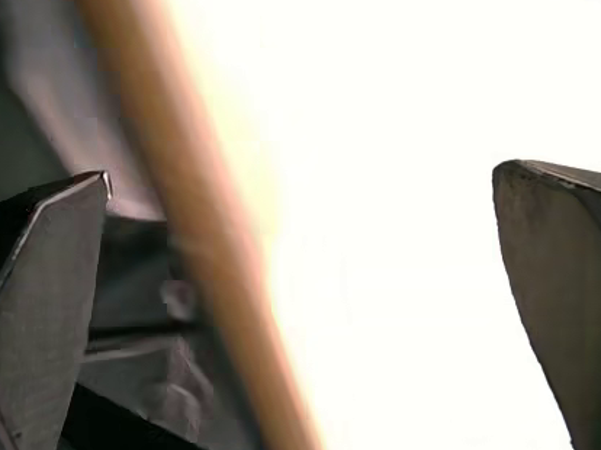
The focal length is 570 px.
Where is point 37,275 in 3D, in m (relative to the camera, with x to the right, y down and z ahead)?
(-0.033, 0.006, 0.070)

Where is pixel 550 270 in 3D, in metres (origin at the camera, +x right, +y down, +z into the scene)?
(0.036, 0.007, 0.085)

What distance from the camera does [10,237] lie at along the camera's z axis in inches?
2.67

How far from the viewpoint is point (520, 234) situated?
0.314 feet

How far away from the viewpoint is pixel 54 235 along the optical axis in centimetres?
7.7

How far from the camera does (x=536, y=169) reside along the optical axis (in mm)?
91

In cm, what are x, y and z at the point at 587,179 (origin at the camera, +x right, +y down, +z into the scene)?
(4.1, -0.7, 8.4)

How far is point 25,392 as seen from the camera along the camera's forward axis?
0.067m

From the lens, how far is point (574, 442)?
8.0 centimetres

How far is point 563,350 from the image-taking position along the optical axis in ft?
0.266

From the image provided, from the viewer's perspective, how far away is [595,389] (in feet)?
0.242

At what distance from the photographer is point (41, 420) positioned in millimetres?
72
